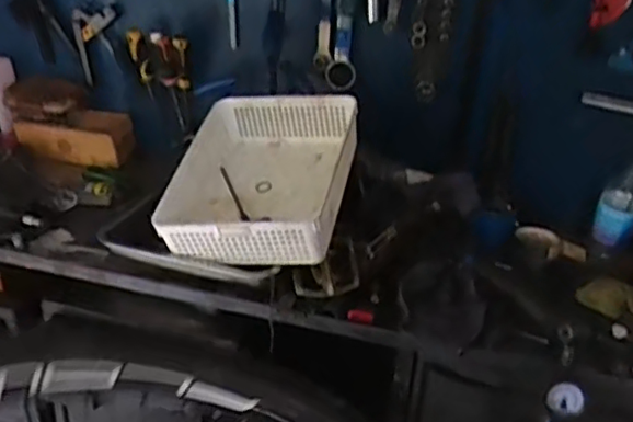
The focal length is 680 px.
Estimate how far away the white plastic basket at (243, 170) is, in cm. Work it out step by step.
Edge pixels: (167, 185), (346, 185)
True size ≈ 28.3 cm
Apparent size = 346 - 167 = 179 px
Distance from the camera = focal length · true size / apparent size = 680 · 28.3 / 179 = 107.5 cm
